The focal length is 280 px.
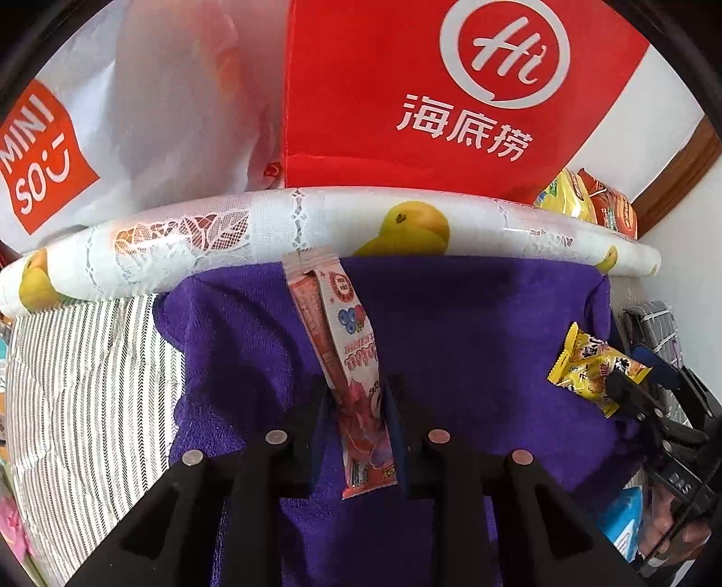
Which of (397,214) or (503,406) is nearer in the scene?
(397,214)

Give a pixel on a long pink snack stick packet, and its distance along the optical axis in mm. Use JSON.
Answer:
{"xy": [350, 361], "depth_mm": 107}

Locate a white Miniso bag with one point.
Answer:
(90, 135)

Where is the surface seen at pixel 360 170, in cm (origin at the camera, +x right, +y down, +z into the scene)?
(0.3, -9.3, 16.5)

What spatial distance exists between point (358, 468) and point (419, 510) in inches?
2.24

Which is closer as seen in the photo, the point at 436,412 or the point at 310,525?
the point at 310,525

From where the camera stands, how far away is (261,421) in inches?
4.73

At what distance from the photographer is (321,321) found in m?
0.106

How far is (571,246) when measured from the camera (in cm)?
17.2

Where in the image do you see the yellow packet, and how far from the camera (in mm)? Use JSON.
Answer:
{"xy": [587, 366], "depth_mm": 155}

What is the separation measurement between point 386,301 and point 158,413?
15.0 centimetres

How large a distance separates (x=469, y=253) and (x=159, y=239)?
0.171m

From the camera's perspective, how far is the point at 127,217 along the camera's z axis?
105mm

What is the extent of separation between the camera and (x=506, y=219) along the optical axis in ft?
0.489

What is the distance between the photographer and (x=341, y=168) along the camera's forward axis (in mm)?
161

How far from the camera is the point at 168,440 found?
117 millimetres

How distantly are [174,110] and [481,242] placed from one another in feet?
0.605

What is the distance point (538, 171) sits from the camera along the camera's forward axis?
0.165 m

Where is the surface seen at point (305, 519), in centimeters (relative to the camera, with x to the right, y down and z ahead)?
(-2.5, 10.4, 11.0)

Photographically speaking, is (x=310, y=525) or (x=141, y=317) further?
(x=141, y=317)

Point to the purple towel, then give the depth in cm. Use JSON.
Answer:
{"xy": [451, 325], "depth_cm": 17.2}
